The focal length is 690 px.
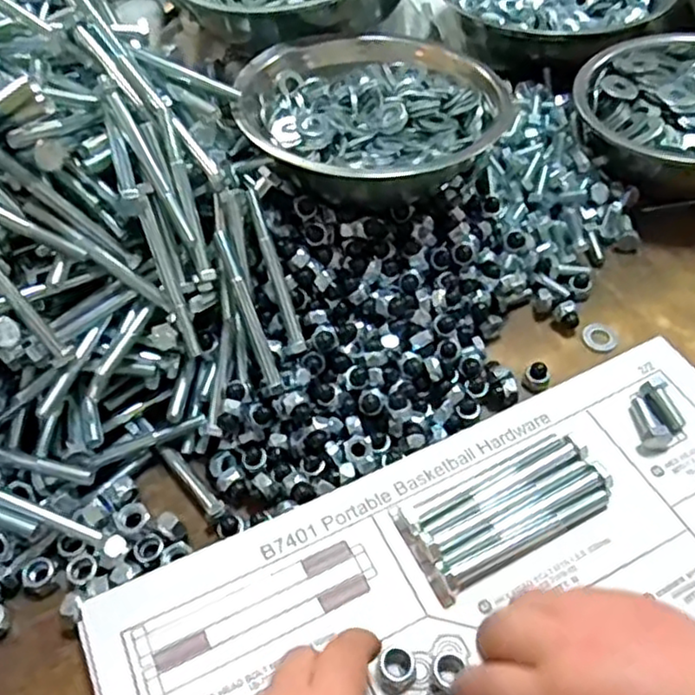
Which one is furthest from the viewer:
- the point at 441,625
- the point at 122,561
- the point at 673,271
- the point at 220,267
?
the point at 673,271

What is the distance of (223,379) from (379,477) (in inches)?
4.64

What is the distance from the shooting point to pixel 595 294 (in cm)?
50.0

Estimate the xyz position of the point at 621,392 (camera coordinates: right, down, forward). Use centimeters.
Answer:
(16.9, 2.8, 42.3)

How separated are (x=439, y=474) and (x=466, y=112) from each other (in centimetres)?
25.7

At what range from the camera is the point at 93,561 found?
38.5cm

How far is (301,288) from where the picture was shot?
448 mm

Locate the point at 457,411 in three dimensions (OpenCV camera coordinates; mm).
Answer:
(69, 40, 432)

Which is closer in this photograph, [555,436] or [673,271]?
[555,436]

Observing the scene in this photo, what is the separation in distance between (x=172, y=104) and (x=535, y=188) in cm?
26.8

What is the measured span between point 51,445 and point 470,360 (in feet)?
0.877

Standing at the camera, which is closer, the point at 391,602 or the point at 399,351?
the point at 391,602

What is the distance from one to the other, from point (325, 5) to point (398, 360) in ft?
0.995

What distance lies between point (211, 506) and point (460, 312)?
0.678ft

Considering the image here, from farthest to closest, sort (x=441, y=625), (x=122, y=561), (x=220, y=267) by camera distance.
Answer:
(x=220, y=267), (x=122, y=561), (x=441, y=625)

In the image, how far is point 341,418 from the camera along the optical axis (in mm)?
431

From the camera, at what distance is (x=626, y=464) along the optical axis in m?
0.396

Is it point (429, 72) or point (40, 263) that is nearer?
point (40, 263)

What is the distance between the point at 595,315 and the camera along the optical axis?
49.2 centimetres

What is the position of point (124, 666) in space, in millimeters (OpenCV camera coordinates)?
(-109, 156, 337)

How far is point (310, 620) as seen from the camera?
0.350m

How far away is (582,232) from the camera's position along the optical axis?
0.505 m

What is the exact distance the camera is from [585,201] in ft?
1.704
